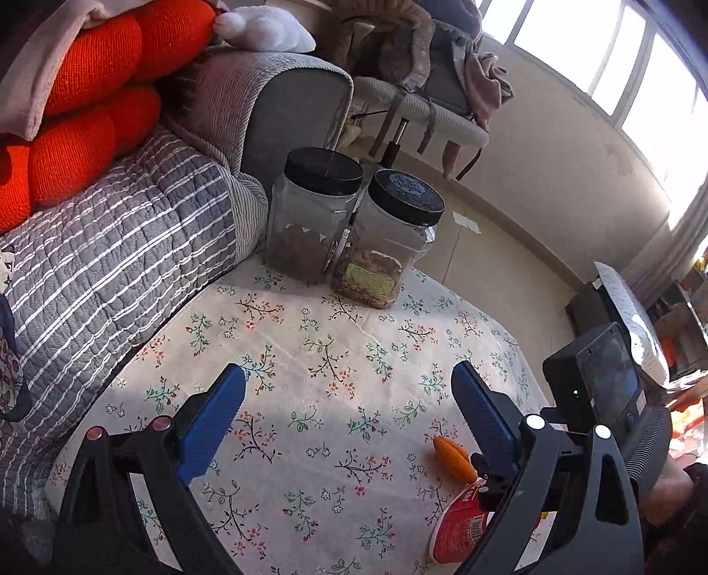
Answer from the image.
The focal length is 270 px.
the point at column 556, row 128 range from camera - 98.6 cm
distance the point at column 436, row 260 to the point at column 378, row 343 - 74.1 cm
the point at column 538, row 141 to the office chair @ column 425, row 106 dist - 105.9 cm
